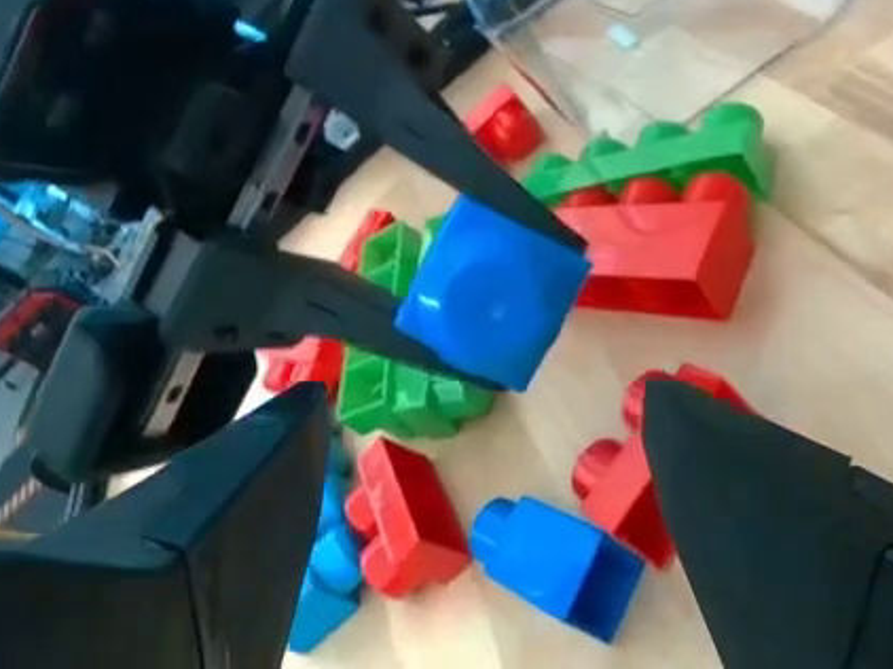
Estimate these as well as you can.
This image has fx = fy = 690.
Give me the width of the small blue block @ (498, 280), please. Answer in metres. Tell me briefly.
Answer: Edge to edge, the small blue block @ (498, 280) spans 0.029 metres.
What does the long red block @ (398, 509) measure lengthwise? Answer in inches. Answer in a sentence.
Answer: The real-world length of the long red block @ (398, 509) comes to approximately 2.7 inches.
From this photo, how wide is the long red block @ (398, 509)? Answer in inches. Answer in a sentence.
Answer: The true width of the long red block @ (398, 509) is 1.7 inches.
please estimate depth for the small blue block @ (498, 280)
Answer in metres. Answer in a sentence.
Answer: The estimated depth of the small blue block @ (498, 280) from the camera is 0.126 metres.
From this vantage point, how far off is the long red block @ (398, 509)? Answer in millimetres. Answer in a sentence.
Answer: Looking through the camera, the long red block @ (398, 509) is about 292 millimetres away.
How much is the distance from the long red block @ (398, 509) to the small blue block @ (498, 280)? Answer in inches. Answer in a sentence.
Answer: Measured in 3D, the distance from the long red block @ (398, 509) to the small blue block @ (498, 280) is 7.6 inches.
